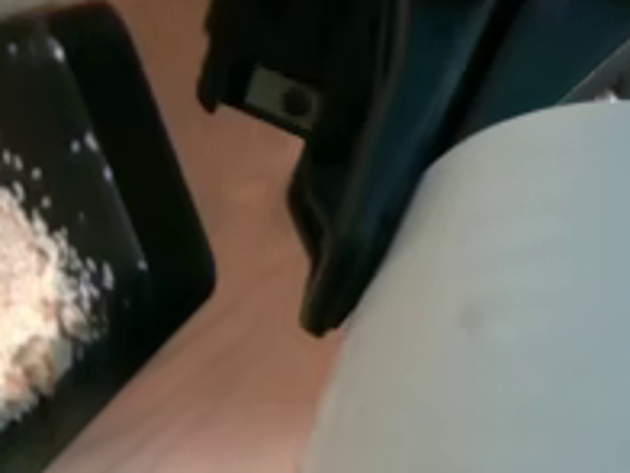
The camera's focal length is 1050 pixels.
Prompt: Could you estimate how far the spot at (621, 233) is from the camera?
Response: Estimated at 3.8 inches.

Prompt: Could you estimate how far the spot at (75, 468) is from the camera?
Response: Estimated at 22.2 inches.

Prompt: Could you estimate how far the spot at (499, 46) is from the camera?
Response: Estimated at 5.7 inches.

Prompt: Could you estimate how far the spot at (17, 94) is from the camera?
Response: Estimated at 23.4 inches.

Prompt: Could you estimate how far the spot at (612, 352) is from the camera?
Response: Estimated at 3.4 inches.

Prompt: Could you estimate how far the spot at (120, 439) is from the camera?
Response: Estimated at 24.0 inches.

